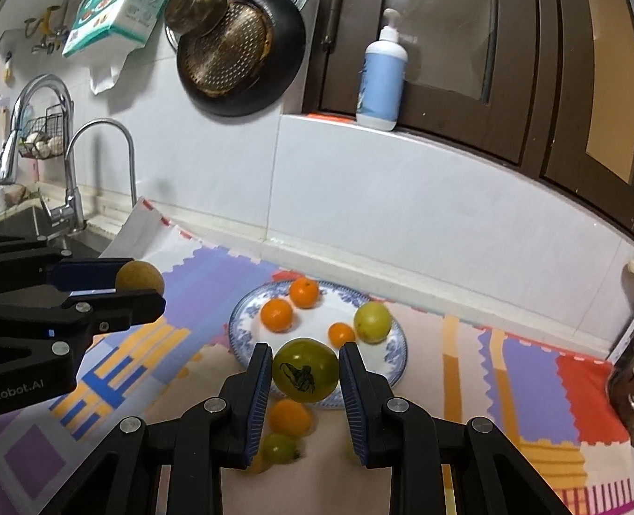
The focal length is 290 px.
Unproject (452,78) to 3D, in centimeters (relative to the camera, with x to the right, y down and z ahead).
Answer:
(21.4, -28.3, 35.3)

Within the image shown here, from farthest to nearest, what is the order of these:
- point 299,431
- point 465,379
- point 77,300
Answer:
point 465,379 → point 299,431 → point 77,300

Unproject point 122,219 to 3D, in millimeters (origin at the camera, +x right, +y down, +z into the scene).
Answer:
(-444, -93, 546)

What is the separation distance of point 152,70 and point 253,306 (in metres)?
0.489

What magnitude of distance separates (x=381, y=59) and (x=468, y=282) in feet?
1.120

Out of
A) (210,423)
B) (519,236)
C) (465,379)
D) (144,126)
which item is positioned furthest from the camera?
(144,126)

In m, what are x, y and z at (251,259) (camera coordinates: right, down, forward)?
(-0.108, 0.003, 0.471)

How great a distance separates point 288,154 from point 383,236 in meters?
0.183

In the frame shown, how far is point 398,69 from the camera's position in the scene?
0.316m

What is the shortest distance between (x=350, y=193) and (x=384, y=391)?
0.345 meters

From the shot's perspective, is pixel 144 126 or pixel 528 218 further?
pixel 144 126

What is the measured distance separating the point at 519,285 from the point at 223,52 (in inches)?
21.89

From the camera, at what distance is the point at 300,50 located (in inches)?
12.79

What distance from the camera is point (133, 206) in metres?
0.416

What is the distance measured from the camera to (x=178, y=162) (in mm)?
467

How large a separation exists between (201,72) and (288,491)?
51.7 cm

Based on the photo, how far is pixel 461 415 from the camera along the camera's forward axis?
0.849 ft

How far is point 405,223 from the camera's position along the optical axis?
15.43 inches

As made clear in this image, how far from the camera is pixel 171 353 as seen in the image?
27.6cm

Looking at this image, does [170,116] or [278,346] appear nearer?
[278,346]

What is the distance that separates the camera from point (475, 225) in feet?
1.175

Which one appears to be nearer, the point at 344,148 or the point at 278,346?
the point at 278,346

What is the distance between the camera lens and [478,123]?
355mm
